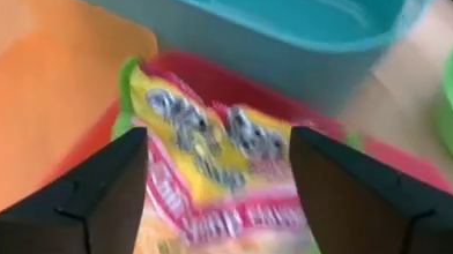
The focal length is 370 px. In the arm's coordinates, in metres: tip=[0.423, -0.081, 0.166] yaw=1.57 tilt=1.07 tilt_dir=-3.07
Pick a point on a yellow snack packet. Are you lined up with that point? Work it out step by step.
Yellow snack packet: at (209, 162)
Where the gripper would land if it went straight down: (226, 218)
Gap right in the picture ≈ -0.006 m
Gap up in the picture ≈ 0.026 m
Picture right, in the arm's axes = (cos(yaw), sin(yaw)) = (cos(1.57), sin(1.57)) = (0.001, 1.000)
Picture up, in the arm's axes = (-sin(yaw), cos(yaw)) = (-1.000, 0.001)
Move = gap right × picture right + gap up × picture up = -0.006 × (0.001, 1.000) + 0.026 × (-1.000, 0.001) = (-0.026, -0.006) m
Goal = tip + move = (0.423, -0.081) + (-0.026, -0.006) = (0.397, -0.087) m
Length of the move = √((-0.026)² + (-0.006)²) = 0.027 m
Lined up (within 0.02 m)? 0.027 ≥ 0.02, so no
